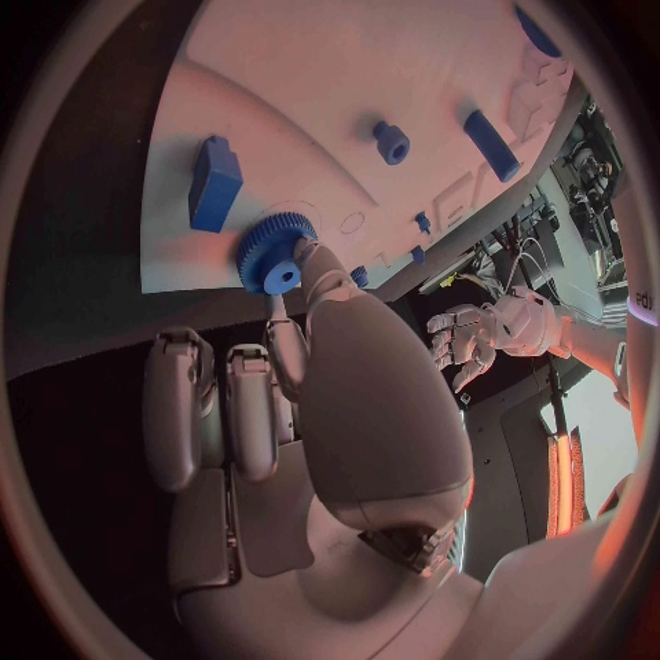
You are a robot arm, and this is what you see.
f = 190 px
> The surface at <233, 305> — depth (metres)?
That's 0.183 metres.
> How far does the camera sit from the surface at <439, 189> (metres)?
Its depth is about 0.147 metres.
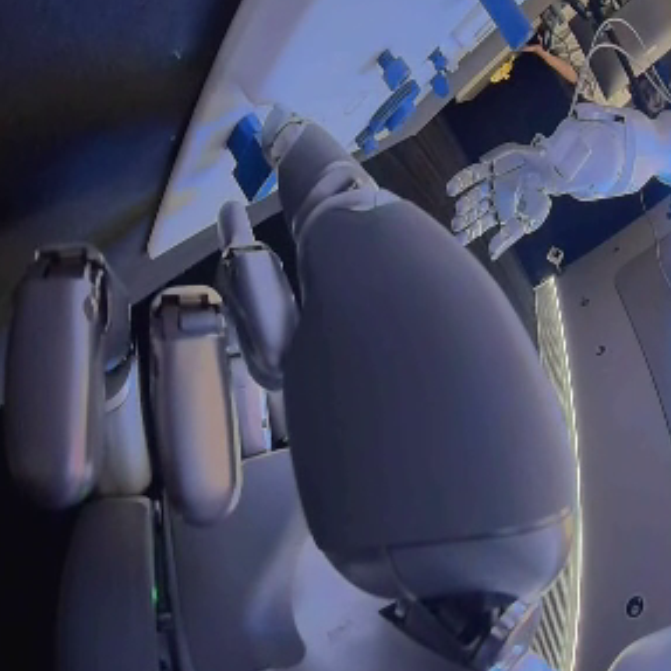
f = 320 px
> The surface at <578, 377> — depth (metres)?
That's 1.602 metres.
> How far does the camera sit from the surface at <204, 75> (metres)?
Its depth is about 0.080 metres.
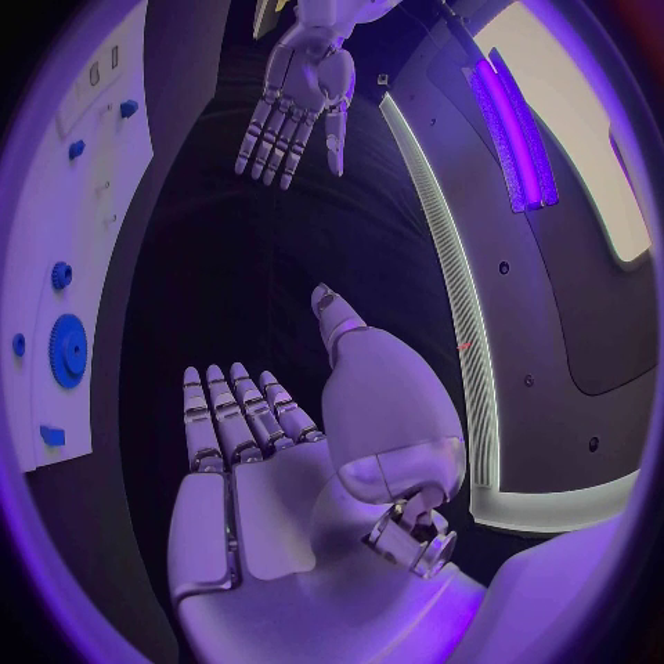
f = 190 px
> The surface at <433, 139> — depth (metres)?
That's 1.120 metres.
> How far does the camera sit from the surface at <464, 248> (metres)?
Its depth is about 1.020 metres.
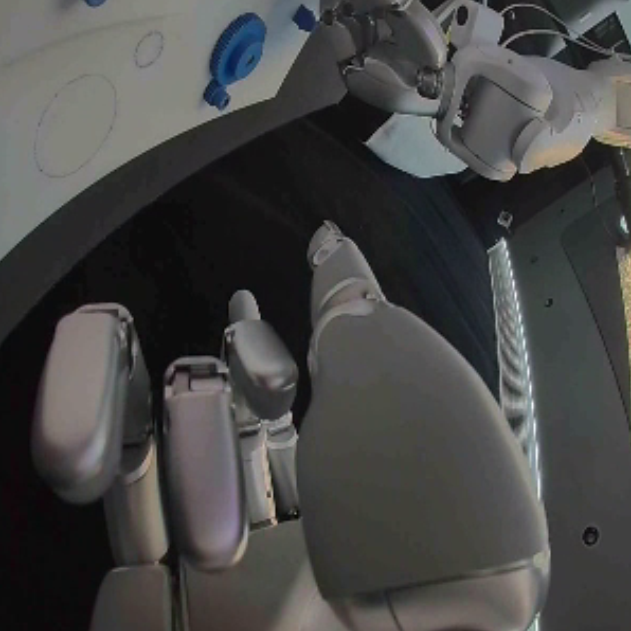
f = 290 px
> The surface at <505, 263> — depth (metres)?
That's 2.142 metres.
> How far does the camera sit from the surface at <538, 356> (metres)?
Its depth is about 1.374 metres.
